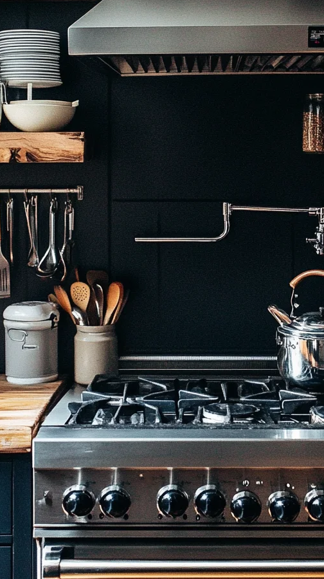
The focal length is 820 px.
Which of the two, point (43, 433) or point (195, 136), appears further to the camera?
point (195, 136)

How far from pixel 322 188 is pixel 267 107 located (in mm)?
300

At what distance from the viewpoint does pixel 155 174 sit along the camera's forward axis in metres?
2.50

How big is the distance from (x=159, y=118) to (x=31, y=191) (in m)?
0.45

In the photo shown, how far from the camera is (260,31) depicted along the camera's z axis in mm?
1856

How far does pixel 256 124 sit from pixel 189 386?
0.82 metres

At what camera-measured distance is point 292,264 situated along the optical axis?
2.50 metres

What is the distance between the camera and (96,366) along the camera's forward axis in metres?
2.39

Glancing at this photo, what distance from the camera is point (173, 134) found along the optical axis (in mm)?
2486

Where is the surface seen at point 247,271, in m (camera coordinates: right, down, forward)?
(0.26, -0.05, 2.52)

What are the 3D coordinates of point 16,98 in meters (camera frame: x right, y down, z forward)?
(-0.45, -0.58, 2.50)

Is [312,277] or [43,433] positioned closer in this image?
[43,433]

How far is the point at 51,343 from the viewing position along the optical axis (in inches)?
94.6

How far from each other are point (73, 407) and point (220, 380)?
47 centimetres

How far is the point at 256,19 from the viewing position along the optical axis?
6.16ft

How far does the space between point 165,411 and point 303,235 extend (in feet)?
2.48

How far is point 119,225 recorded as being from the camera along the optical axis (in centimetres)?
252

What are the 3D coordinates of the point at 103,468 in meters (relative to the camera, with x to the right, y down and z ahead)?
(-0.13, 0.40, 1.89)

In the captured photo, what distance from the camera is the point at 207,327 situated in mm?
2534

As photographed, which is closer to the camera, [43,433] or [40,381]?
[43,433]

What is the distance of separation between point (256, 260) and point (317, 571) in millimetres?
988
